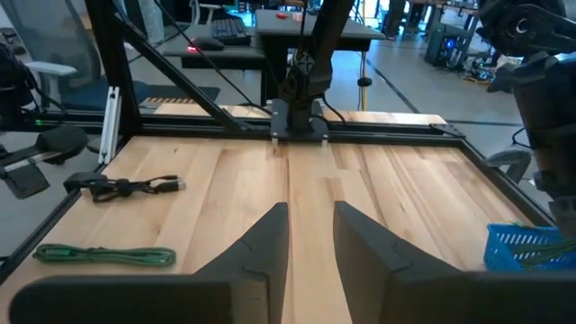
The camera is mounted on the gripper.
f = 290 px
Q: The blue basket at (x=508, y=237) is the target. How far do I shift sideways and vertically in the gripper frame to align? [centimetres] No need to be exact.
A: 28 centimetres to the right / 16 centimetres down
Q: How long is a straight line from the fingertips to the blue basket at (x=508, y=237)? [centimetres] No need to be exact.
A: Around 39 centimetres
